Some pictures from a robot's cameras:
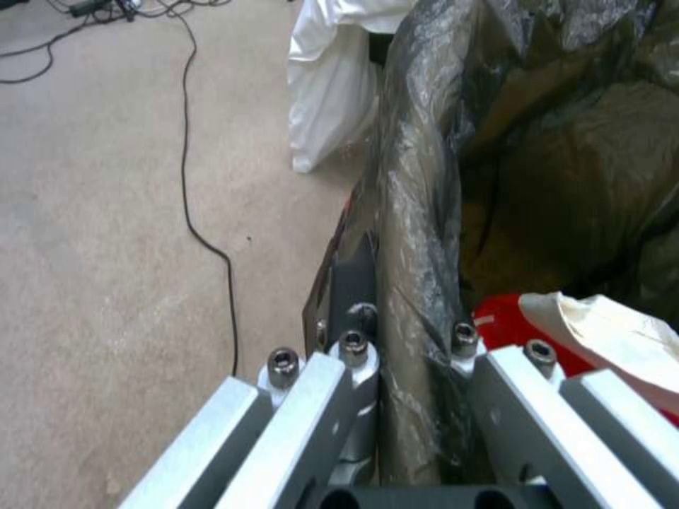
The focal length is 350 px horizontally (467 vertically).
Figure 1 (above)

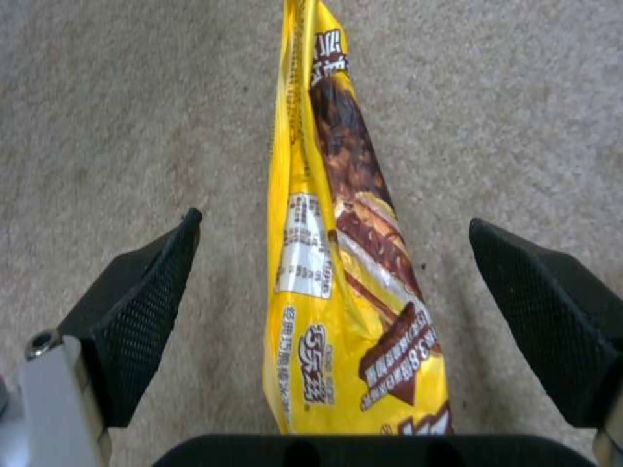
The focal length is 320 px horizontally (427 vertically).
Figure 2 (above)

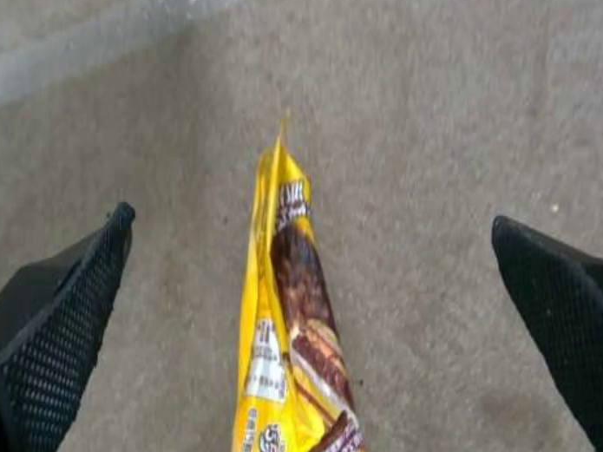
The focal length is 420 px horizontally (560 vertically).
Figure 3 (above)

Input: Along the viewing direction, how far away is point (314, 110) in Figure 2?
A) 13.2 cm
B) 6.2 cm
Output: A
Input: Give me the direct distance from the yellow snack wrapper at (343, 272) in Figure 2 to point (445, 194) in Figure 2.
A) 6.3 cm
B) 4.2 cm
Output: A
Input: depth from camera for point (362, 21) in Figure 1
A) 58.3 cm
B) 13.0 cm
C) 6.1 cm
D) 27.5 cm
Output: A
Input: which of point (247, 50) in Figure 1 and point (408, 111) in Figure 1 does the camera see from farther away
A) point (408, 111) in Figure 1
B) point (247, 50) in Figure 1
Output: B
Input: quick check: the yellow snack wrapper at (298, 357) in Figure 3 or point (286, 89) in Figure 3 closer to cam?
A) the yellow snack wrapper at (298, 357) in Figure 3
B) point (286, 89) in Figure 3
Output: A
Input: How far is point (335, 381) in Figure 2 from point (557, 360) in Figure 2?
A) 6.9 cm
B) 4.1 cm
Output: A
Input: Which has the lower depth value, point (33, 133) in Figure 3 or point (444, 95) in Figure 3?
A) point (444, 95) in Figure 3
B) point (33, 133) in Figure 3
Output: A
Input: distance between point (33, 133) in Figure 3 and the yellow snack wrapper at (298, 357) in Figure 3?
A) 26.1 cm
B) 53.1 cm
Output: A
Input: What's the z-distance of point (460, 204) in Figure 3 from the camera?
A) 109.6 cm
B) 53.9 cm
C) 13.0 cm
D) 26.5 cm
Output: D
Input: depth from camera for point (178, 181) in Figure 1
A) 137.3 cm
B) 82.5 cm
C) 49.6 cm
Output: B
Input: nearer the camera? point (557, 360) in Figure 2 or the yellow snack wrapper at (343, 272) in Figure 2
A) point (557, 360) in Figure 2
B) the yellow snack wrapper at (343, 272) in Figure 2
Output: A
